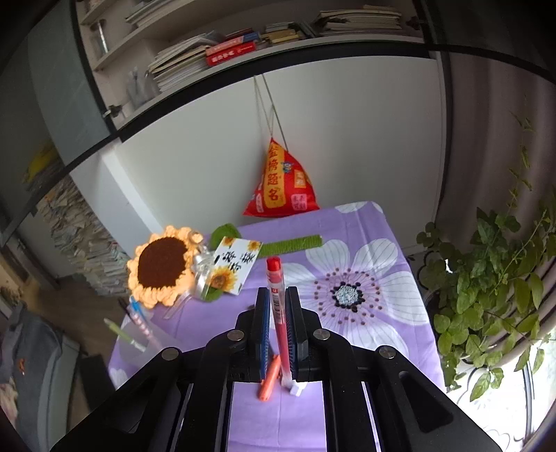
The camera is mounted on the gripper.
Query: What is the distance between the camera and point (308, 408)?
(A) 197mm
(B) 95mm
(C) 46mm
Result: (A)
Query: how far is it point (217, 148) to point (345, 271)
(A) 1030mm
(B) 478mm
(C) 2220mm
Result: (B)
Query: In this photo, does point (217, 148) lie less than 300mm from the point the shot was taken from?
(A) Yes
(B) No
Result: (B)
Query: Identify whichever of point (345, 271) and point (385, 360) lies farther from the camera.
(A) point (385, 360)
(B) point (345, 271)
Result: (B)
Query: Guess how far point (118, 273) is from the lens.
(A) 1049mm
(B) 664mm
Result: (A)
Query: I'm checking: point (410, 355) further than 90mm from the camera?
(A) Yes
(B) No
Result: (A)
